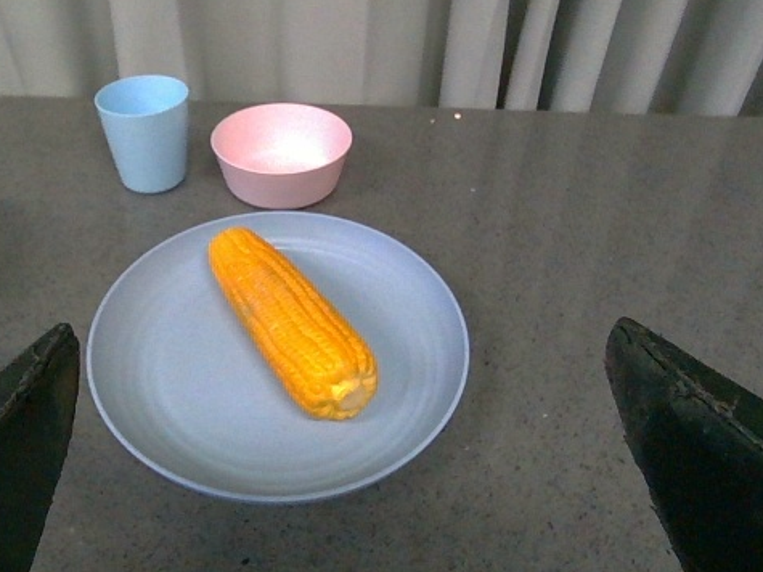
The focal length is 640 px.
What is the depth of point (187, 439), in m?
0.35
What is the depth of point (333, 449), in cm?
34.3
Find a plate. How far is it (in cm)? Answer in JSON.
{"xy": [175, 396], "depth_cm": 37.3}
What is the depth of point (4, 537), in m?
0.08
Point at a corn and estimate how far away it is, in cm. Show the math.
Position in the image: (291, 320)
Endpoints: (257, 348), (323, 296)
Span in pixels = √((323 - 257)² + (348 - 296)²) = 84 px
Physical span ≈ 4.8 cm
Depth = focal length · physical span / span in pixels = 640 · 4.8 / 84 = 36.6 cm
